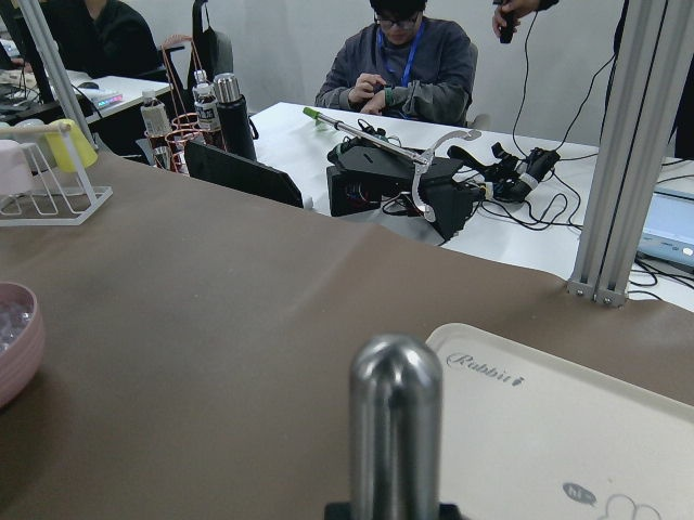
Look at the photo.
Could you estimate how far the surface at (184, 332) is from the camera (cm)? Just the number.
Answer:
68.2
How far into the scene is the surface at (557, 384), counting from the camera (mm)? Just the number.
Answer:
551
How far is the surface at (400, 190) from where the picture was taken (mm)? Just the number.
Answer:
1048
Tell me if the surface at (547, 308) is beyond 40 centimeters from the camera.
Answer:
yes
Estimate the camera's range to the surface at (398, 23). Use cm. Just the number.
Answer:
169.9
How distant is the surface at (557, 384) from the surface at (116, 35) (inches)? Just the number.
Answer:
98.1
